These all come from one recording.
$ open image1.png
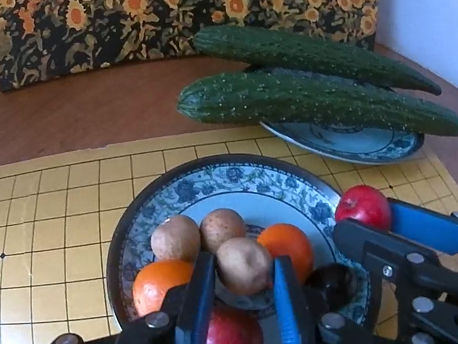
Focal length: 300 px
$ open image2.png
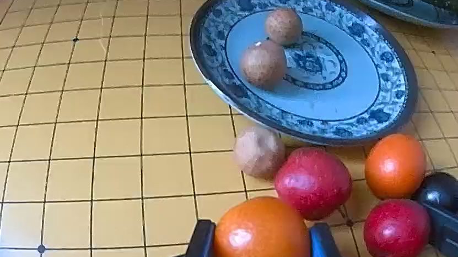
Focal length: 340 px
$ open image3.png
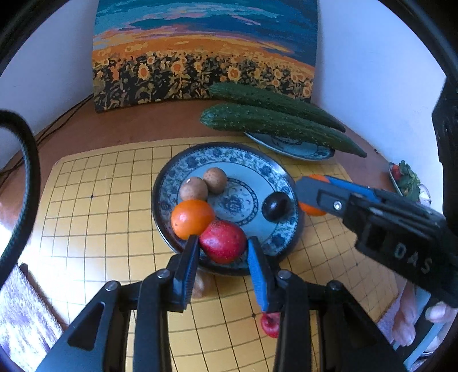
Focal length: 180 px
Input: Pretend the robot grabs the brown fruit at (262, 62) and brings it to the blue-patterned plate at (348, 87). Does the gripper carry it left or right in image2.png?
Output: right
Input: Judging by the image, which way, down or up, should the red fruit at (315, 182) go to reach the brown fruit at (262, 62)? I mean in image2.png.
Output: up
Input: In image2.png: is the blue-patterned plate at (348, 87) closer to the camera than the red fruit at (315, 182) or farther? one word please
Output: farther
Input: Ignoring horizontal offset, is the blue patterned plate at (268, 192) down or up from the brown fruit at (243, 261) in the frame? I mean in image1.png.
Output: up
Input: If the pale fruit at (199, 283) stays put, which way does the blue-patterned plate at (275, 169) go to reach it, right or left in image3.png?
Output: left
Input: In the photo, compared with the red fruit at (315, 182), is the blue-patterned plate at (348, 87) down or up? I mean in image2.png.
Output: up
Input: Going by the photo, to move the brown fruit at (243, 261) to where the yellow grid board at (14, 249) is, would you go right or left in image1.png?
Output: left
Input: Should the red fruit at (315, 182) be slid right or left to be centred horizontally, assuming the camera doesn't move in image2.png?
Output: left
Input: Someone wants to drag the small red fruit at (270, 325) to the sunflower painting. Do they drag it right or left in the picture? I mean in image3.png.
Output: left
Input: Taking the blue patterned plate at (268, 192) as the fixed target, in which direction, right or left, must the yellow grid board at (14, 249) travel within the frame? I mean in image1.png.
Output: right
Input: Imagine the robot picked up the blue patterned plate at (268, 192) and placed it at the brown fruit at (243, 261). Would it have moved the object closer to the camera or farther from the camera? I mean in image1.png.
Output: closer
